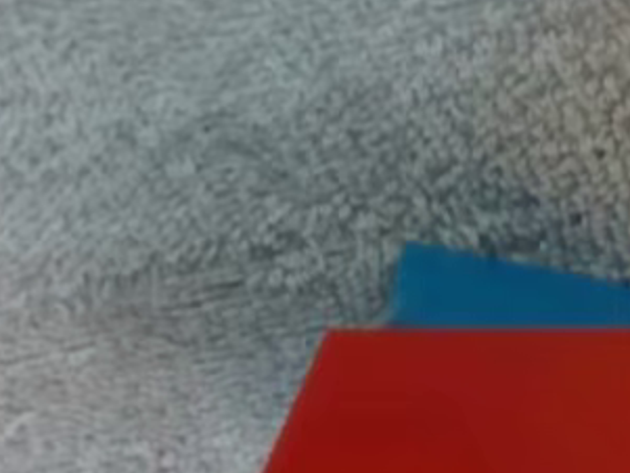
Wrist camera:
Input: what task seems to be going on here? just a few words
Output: can't tell for sure, maybe handling colored objects
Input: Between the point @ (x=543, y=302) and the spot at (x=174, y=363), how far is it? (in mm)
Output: 51 millimeters
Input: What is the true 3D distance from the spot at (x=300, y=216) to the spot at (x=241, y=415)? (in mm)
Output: 29 millimeters
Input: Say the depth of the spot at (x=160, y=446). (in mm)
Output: 178 millimeters
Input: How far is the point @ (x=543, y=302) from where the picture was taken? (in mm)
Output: 159 millimeters
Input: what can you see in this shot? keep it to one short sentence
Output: a smooth red shape, a blue shape partly behind it, and a greyish textured fabric surface.
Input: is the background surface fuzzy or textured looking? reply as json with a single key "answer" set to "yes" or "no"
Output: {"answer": "yes"}
